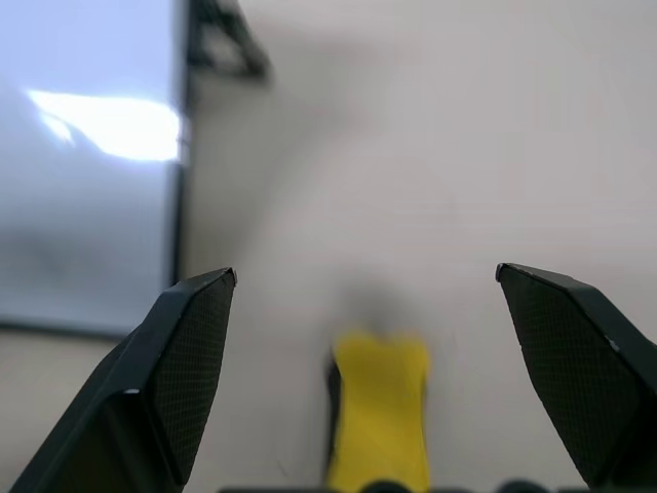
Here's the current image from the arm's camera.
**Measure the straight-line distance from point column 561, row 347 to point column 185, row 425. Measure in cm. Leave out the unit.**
7

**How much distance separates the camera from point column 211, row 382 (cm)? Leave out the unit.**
9

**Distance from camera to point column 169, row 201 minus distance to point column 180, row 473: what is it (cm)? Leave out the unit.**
9

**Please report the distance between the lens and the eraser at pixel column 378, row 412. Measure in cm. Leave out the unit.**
15

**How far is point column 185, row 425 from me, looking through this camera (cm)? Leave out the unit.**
7

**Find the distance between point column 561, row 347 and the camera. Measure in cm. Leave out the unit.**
8

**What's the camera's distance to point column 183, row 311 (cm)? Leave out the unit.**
7

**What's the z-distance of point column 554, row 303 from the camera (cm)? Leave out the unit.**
8

